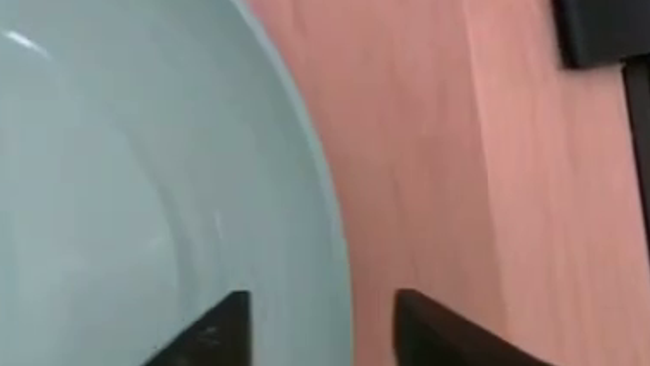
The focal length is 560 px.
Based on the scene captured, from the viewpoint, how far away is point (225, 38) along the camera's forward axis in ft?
0.545

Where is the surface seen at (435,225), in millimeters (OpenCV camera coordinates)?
(32, 13, 169)

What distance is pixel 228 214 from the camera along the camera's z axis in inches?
6.33

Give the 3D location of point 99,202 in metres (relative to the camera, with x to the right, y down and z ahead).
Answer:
(-0.065, 0.006, 0.156)

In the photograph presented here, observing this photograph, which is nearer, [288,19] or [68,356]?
[68,356]

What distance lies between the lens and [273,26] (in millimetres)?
169

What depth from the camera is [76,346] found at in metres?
0.150

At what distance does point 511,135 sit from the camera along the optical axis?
0.176 m

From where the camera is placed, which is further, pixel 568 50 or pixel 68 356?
pixel 568 50

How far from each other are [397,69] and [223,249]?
2.94 inches

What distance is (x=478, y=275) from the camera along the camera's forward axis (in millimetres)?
169

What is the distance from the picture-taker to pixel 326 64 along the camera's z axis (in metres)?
0.170

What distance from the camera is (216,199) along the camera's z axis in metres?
0.161

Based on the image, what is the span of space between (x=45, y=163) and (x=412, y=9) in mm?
118

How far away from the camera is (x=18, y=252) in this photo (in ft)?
0.494

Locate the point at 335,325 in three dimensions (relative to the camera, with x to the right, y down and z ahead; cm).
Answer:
(0.3, 4.1, 16.0)

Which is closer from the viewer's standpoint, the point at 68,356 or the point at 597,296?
the point at 68,356

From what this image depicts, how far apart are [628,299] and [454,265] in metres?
0.055

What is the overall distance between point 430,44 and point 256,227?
76 mm

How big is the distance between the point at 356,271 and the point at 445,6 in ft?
0.279

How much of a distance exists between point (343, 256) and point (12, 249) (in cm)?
9.5
